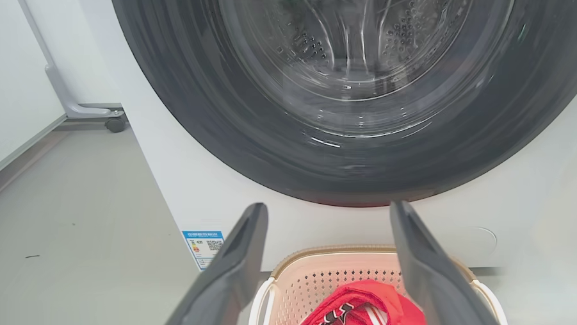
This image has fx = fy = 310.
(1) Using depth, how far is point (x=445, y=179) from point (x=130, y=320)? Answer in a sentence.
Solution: The vector from point (x=445, y=179) to point (x=130, y=320) has a length of 49.3 cm.
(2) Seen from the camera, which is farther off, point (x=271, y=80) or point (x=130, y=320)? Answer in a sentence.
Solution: When point (x=271, y=80) and point (x=130, y=320) are compared by camera distance, the farther is point (x=130, y=320).
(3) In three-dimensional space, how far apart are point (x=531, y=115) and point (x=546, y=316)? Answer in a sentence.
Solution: Point (x=531, y=115) and point (x=546, y=316) sit about 44.9 cm from each other.
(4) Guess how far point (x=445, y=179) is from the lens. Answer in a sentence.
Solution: The scene depth at point (x=445, y=179) is 36.7 cm.
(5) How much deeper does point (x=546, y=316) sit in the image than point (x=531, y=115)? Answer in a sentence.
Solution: The depth of point (x=546, y=316) exceeds that of point (x=531, y=115) by 19.8 cm.
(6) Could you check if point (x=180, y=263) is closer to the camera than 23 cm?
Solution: no
